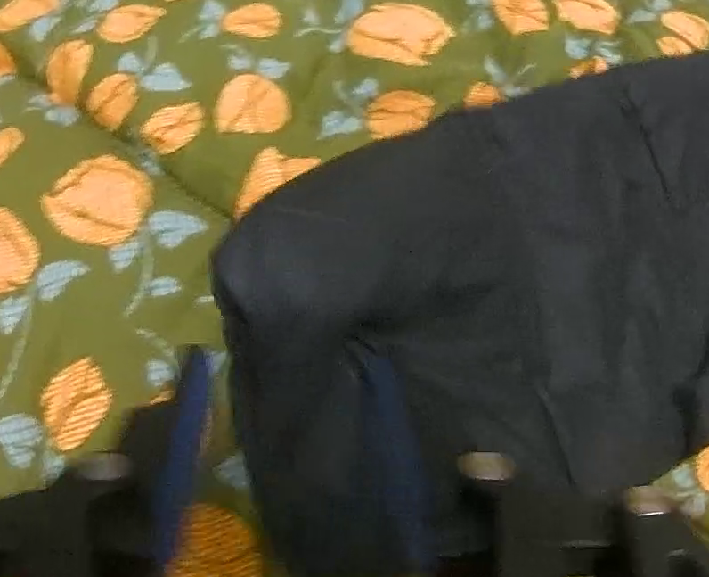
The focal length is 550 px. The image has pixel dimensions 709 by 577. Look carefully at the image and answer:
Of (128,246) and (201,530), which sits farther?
(128,246)

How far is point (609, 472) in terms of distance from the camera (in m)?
0.173

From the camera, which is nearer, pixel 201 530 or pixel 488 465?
pixel 488 465

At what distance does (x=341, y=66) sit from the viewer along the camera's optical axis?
245 mm

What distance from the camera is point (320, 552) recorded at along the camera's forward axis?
0.509 ft

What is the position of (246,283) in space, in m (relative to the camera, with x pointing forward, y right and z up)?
(0.159, -0.031, 0.001)

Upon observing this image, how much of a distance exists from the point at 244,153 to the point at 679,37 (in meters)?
0.262

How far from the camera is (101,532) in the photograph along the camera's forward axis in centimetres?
7.1

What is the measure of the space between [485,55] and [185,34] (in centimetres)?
15.1

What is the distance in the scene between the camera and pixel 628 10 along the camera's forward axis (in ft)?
0.895

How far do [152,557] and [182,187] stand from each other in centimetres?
18.0

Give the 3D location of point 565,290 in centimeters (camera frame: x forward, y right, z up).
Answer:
(18.7, 7.5, -0.2)

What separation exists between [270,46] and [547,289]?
0.557 ft

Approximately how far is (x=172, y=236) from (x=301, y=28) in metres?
0.127

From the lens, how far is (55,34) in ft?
0.834

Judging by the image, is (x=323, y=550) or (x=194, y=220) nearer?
(x=323, y=550)

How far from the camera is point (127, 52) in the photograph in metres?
0.238

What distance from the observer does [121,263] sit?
0.196m

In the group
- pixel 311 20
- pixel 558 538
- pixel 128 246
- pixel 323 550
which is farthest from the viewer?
pixel 311 20

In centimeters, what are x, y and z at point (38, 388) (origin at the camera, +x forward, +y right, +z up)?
(16.8, -10.9, -3.8)

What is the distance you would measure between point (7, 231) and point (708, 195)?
301mm

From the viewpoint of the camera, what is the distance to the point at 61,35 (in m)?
0.252

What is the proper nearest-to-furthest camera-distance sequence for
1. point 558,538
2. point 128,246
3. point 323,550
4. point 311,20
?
point 558,538 → point 323,550 → point 128,246 → point 311,20
